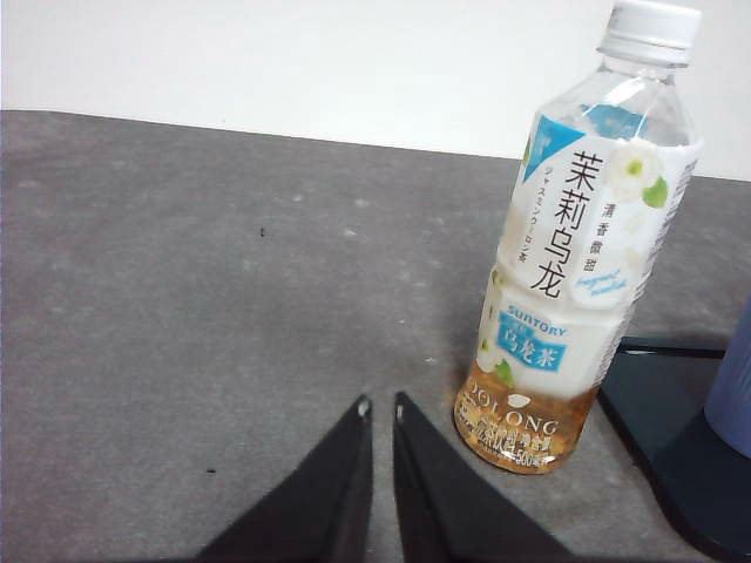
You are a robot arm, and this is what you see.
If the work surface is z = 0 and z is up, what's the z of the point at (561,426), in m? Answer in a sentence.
It's 0.039 m up.

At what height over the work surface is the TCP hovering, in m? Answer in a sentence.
The tips are 0.126 m up.

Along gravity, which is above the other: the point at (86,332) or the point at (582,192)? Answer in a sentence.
It's the point at (582,192).

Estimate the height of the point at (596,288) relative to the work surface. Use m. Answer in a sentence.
It's 0.119 m up.

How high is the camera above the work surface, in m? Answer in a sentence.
It's 0.214 m up.

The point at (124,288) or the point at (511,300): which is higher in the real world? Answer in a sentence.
The point at (511,300) is higher.

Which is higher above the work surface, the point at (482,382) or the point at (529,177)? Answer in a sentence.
The point at (529,177) is higher.

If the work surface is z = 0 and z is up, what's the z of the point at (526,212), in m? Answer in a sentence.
Its height is 0.136 m.

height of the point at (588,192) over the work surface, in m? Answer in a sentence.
Its height is 0.154 m.

